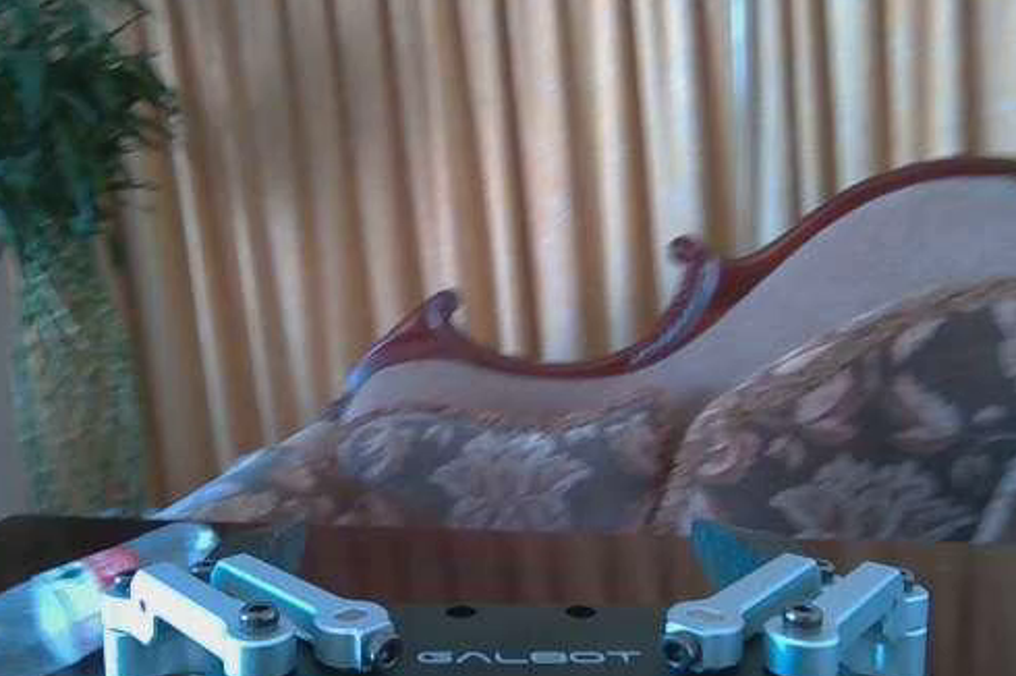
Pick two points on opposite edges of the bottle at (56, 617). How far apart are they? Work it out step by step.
Real size ~ 6.1 cm
Opposite edges: (37, 577), (77, 660)
Apparent size = sqrt((77 - 37)**2 + (660 - 577)**2) = 92 px
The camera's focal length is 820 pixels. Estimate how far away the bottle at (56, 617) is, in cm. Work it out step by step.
Depth = focal length * real size / apparent size = 820 * 6.1 / 92 = 54.4 cm
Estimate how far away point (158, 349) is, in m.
2.870
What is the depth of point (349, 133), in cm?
252.2
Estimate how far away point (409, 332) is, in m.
1.975
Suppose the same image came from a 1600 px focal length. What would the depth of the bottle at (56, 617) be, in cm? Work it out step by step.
Depth = focal length * real size / apparent size = 1600 * 6.1 / 92 = 106.1 cm
